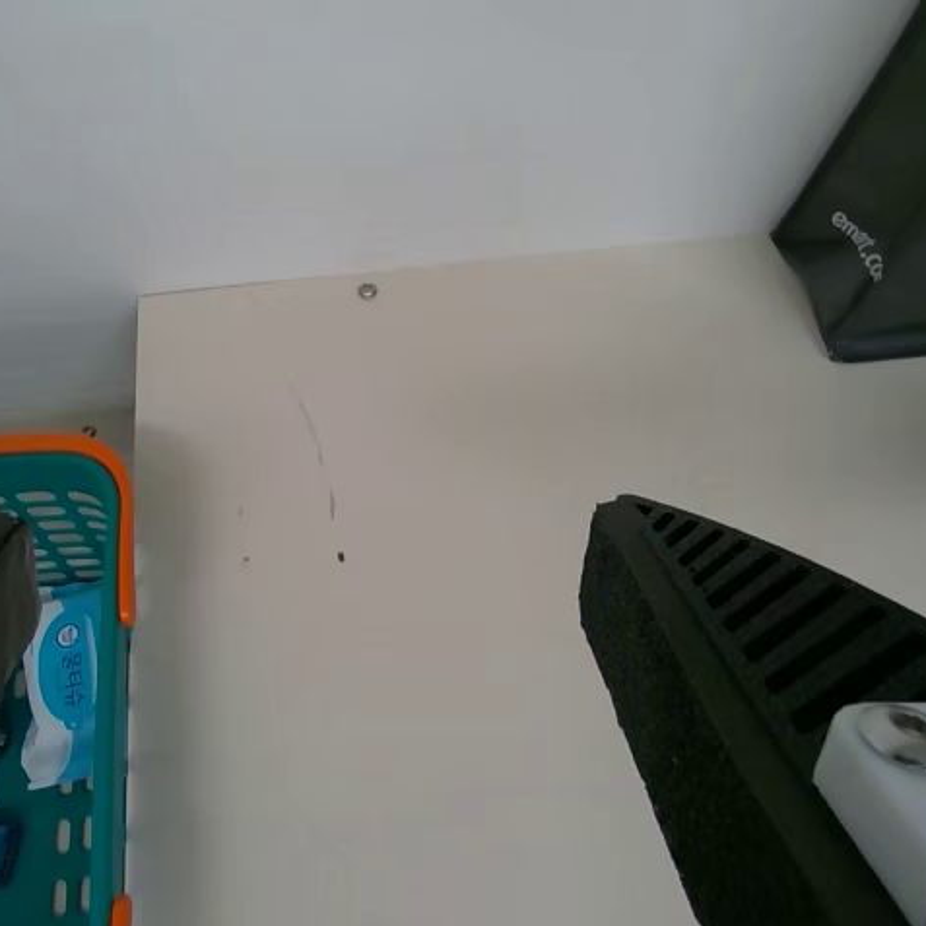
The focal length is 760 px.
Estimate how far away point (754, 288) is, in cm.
56.0
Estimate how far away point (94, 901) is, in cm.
32.4
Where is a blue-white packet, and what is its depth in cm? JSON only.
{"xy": [61, 655], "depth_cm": 52.3}
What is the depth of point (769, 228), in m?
0.58
